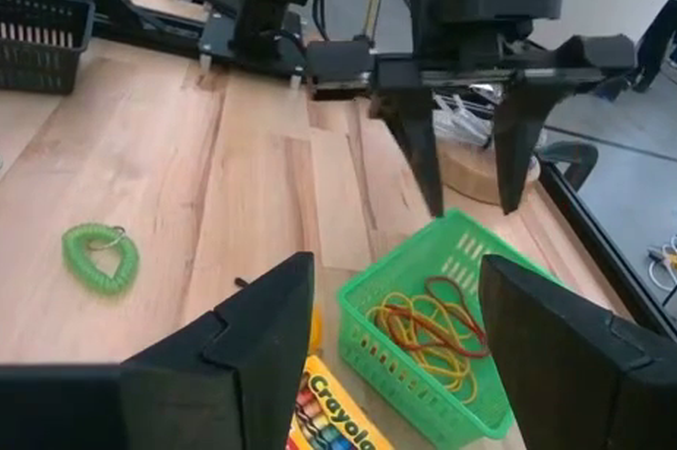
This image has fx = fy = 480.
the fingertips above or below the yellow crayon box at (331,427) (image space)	above
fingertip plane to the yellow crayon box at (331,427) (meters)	0.087
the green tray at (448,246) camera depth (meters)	0.376
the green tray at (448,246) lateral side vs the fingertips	right
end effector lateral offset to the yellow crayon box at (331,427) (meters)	left: 0.027
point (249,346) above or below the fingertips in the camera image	below
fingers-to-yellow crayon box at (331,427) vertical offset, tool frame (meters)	down: 0.141
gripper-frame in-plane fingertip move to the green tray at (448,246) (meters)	right: 0.056 / down: 0.118
